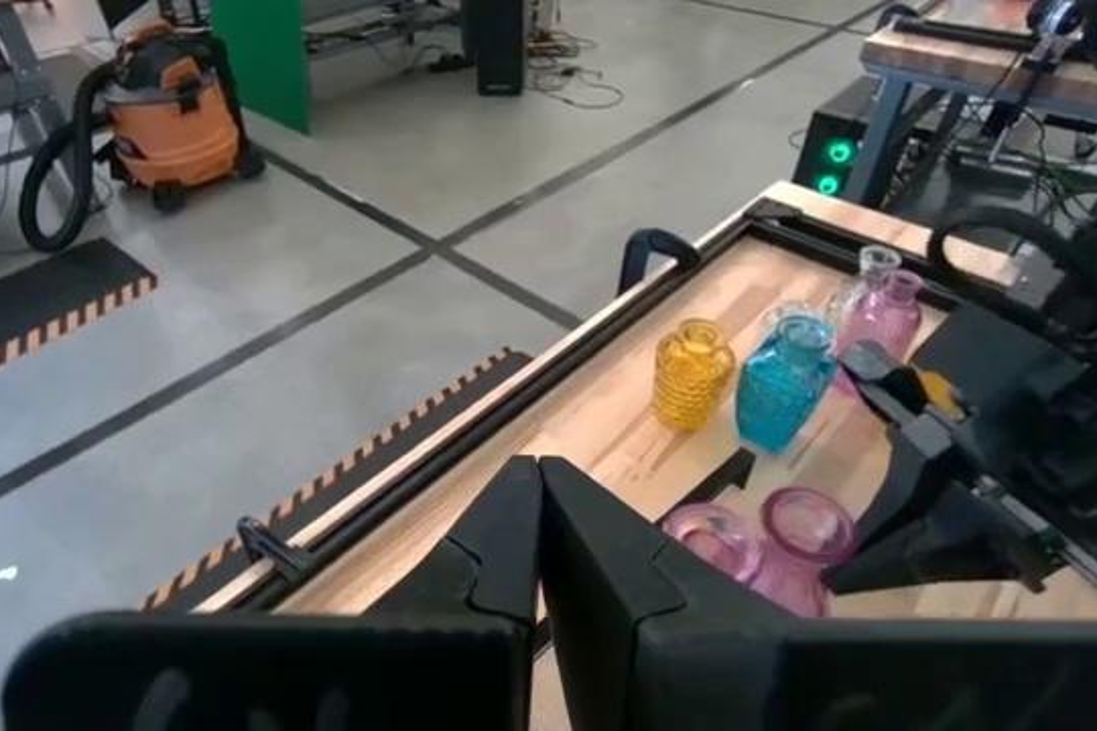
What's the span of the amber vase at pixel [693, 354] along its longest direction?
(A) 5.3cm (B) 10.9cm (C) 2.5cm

(B) 10.9cm

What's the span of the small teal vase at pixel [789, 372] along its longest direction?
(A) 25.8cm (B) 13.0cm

(B) 13.0cm

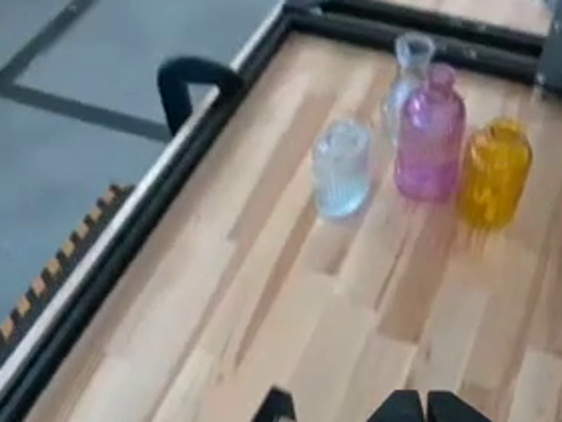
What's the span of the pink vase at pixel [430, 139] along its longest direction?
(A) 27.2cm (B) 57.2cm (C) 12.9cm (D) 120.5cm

(C) 12.9cm

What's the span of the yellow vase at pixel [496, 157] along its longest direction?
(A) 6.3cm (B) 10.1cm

(B) 10.1cm

